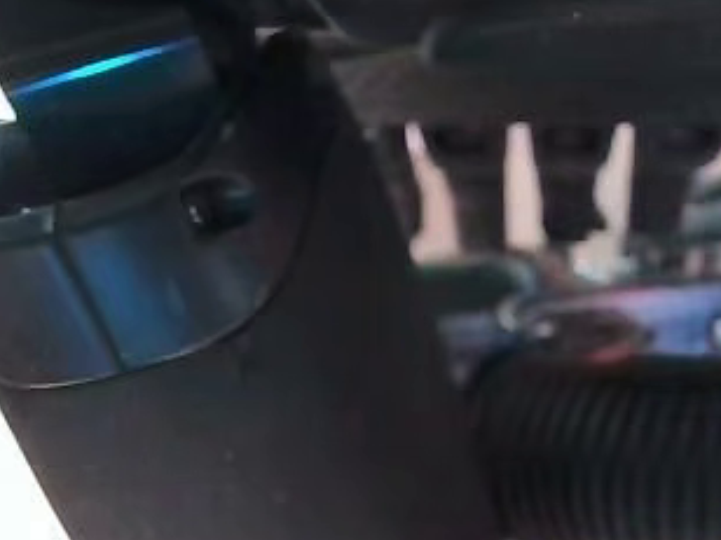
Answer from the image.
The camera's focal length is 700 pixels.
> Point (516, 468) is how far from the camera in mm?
96
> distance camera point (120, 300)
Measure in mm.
56
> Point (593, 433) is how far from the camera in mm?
91
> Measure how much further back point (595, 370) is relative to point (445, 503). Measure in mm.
34
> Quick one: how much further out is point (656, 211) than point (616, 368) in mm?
57
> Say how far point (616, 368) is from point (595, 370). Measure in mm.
3
